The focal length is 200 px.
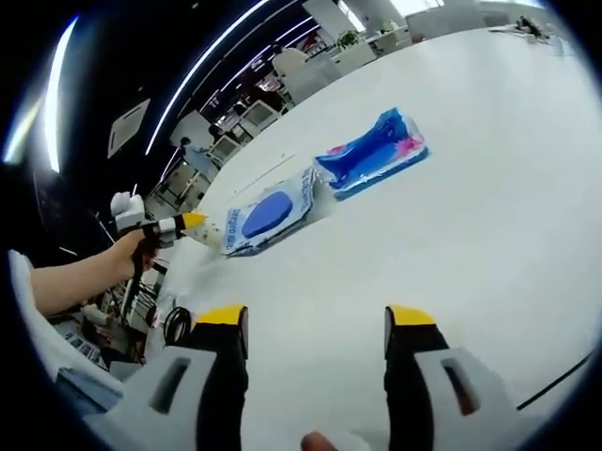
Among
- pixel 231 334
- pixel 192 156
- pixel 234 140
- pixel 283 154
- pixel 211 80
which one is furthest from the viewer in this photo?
pixel 211 80

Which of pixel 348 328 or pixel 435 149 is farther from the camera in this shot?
pixel 435 149

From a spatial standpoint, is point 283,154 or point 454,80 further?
point 283,154

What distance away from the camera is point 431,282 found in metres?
0.119

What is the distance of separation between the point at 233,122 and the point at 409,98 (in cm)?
362.1

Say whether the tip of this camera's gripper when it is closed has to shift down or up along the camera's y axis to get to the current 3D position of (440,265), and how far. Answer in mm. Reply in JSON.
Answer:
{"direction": "up", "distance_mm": 22}

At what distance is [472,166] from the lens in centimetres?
14.0

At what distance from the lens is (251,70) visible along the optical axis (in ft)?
8.154

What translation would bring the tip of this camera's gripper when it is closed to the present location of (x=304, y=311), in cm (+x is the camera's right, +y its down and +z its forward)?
(-1.9, 3.1, 4.6)

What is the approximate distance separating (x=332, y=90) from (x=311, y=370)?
814mm

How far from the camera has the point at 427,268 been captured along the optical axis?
127 mm

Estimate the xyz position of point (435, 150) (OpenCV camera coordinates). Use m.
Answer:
(0.139, -0.078, 0.183)

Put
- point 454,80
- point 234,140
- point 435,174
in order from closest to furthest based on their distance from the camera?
point 435,174
point 454,80
point 234,140

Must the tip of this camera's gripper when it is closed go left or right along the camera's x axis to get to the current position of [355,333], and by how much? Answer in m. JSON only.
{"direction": "right", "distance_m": 0.022}

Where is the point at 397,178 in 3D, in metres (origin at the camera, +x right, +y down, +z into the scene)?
(0.092, -0.044, 0.198)

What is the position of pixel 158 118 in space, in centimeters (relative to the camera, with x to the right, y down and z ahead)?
(-364.2, -240.0, 317.2)

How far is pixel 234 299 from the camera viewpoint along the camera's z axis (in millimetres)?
254

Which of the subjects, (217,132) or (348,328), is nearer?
(348,328)

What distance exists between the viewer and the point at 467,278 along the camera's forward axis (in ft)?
0.332

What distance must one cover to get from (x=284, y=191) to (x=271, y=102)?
2.570 meters

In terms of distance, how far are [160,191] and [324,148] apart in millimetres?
5923

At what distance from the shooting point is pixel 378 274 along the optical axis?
151mm

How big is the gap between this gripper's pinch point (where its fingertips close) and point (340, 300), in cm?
3.6

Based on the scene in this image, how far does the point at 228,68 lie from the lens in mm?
3810

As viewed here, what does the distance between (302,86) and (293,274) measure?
5.108 ft

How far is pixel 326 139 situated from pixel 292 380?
1.275 ft

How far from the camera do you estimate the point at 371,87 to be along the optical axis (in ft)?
1.393
